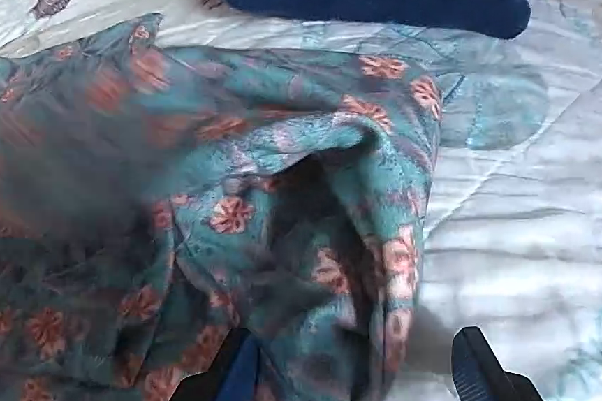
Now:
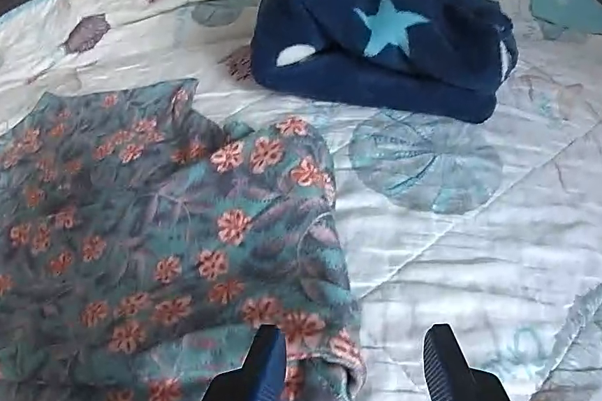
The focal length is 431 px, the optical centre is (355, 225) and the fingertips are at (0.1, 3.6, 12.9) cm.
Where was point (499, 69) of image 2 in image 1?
out of view
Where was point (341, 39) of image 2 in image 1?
out of view
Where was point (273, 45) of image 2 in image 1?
out of view
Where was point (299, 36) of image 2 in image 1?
out of view
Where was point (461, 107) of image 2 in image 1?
[488, 19]
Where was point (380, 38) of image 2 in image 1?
out of view
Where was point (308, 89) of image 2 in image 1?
[293, 8]
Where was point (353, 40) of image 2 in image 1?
out of view
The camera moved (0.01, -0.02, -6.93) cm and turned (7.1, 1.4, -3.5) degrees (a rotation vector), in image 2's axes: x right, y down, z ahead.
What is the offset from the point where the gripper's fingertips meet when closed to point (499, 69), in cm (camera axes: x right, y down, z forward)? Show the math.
Match in image 1: out of view, so can't triangulate
Estimated depth ≈ 27.7 cm
Right of the camera ≈ 10.2 cm
Down from the camera ≈ -11.0 cm
Offset = (right, down, depth) - fingertips = (10.2, -11.0, 27.7) - (0.1, 3.6, 12.9) = (10.1, -14.6, 14.8) cm
Between the fingers? no
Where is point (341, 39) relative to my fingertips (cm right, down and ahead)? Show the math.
Match in image 1: out of view, so can't triangulate
Estimated depth ≈ 28.7 cm
Right of the camera ≈ -1.0 cm
Down from the camera ≈ -13.3 cm
Offset = (right, down, depth) - fingertips = (-1.0, -13.3, 28.7) - (0.1, 3.6, 12.9) = (-1.1, -16.9, 15.8) cm
Between the fingers? no
